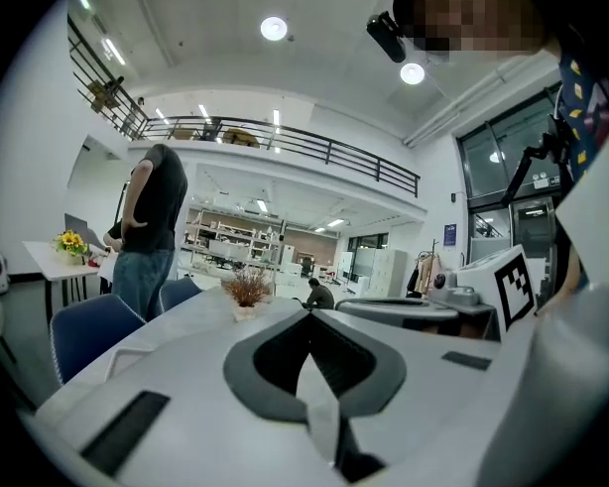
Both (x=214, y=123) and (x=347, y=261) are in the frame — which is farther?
(x=347, y=261)

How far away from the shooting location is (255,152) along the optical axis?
2.413 metres

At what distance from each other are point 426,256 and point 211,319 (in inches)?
134.06

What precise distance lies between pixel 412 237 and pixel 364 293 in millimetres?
2212

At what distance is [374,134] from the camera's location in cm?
316.6

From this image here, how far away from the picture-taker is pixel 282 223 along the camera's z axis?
2.603 metres

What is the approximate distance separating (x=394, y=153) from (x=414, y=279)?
10.476ft

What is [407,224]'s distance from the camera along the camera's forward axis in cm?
359.0

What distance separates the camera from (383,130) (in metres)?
3.213

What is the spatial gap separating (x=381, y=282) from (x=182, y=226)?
4687 millimetres

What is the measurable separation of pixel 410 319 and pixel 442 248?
3.637m

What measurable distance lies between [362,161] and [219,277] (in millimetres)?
3775

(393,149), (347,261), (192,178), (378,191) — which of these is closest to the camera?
(192,178)

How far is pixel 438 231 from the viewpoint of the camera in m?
2.577

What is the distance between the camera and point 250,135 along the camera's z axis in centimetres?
271.7

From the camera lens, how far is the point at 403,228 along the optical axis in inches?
146.25

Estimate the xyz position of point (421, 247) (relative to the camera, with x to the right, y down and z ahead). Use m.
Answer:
(2.765, 0.111, 3.019)

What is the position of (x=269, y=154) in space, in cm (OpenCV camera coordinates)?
(-65.1, -162.9, 245.5)

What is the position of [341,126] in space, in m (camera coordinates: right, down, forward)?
(0.901, -2.876, 3.038)

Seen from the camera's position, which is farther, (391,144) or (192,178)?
(391,144)

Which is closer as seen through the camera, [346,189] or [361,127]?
[346,189]

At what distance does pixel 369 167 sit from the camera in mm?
3011

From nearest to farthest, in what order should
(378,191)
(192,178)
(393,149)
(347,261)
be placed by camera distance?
(192,178) < (378,191) < (393,149) < (347,261)
